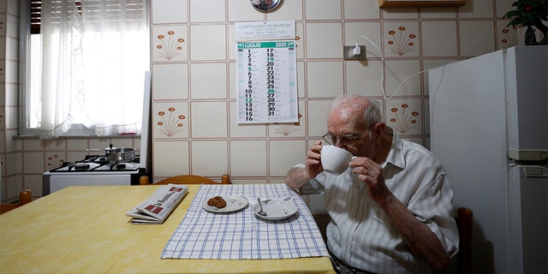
est. distance the point at (116,79) to the white plate at (229,205): 146.3 cm
the folded newspaper at (157,205) to the point at (483,235) dist: 120.1 cm
depth to the eyeglasses at (344,138): 102.4 cm
greater camera distance (the wall calendar, the white saucer at (276,210)): the wall calendar
the folded newspaper depth value: 101.2 cm
viewer distance to the white checkered table cloth: 90.4 cm
